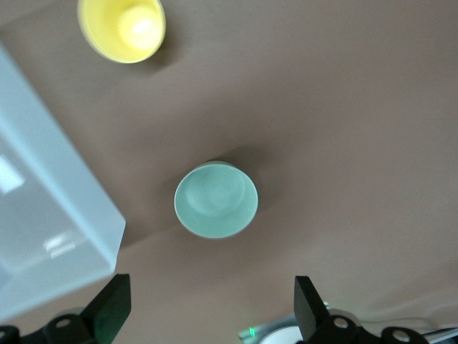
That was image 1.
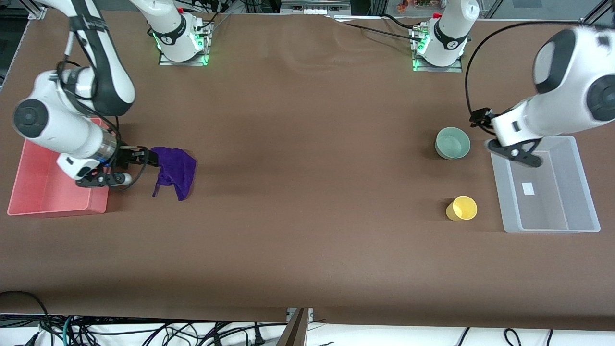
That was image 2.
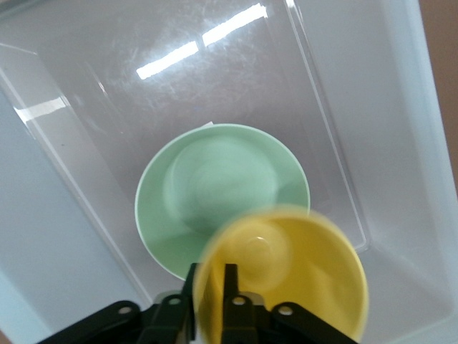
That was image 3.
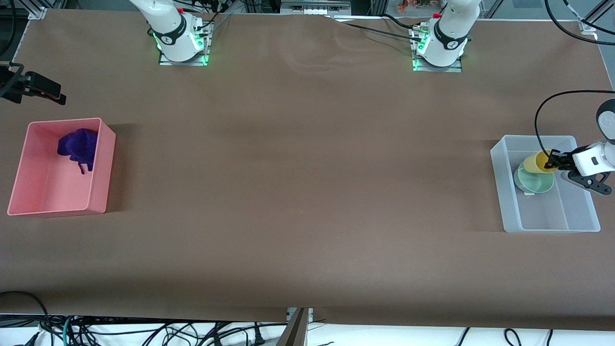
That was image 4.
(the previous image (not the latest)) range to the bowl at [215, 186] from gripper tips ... 0.09 metres
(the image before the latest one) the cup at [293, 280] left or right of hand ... right
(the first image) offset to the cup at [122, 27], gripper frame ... left 0.12 metres, then up 0.22 metres, then forward 0.19 metres
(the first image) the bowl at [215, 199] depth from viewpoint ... 0.45 metres
